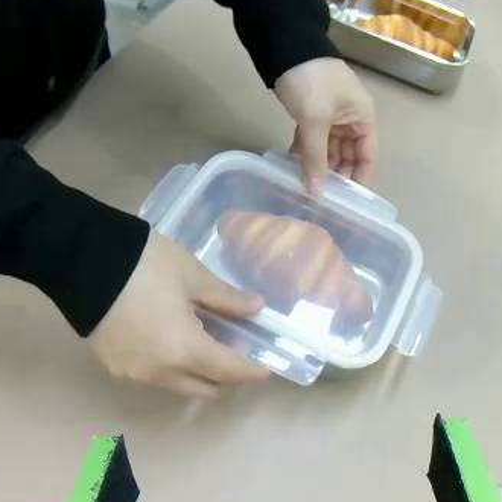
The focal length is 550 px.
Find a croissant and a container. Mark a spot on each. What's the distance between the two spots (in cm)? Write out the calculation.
Croissant: pixel (288, 259), depth ≈ 42.2 cm
Container: pixel (332, 263), depth ≈ 43.0 cm
Offset across the image ≈ 3.5 cm
Depth offset = 43.0 - 42.2 = 0.8 cm
Distance = √(offset across the image² + depth offset²) = √(3.5² + 0.8²) = 3.6 cm
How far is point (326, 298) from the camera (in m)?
0.422
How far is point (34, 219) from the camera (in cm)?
29.4
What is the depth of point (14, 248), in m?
0.294
